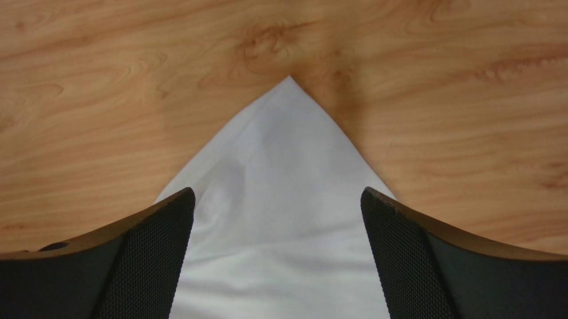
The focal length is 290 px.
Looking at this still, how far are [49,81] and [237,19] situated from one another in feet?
0.534

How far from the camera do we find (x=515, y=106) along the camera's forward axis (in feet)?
0.622

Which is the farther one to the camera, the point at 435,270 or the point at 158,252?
the point at 158,252

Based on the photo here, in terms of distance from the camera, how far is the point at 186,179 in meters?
0.234

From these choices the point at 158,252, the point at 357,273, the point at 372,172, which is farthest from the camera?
the point at 357,273

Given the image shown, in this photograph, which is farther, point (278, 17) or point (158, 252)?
point (278, 17)

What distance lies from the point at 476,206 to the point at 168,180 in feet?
0.785

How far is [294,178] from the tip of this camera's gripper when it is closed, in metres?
0.073

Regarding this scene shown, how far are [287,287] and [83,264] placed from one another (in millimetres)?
206

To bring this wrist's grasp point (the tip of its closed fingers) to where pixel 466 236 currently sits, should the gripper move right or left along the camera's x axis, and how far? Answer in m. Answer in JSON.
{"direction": "right", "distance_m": 0.057}

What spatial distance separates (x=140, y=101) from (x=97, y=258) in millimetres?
177

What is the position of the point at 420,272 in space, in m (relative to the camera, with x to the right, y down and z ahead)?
(0.044, 0.036, 0.089)

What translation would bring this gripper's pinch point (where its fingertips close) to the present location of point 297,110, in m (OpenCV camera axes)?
(0.013, -0.052, 0.059)

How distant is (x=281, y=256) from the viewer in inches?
9.45

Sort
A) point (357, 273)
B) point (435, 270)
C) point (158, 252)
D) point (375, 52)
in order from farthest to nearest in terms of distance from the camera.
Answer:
point (357, 273) > point (375, 52) > point (158, 252) > point (435, 270)

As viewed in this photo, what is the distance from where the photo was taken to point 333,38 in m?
0.194

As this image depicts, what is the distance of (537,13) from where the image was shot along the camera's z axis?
0.577 ft

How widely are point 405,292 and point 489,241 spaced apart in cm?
3.5

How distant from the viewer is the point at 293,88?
205mm

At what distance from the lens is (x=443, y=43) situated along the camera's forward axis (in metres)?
0.186

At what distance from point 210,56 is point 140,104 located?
6.8 centimetres

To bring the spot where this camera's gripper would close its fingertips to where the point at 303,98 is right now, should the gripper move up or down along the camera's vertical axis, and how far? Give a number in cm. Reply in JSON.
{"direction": "up", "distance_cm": 6.1}

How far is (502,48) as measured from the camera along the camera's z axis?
182mm

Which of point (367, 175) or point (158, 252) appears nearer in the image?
point (158, 252)

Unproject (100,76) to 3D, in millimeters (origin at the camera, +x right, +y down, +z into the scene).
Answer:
(-140, -64, 221)

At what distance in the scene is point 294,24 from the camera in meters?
0.195

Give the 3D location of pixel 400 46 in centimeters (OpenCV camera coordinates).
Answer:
(8.0, -7.5, 19.0)
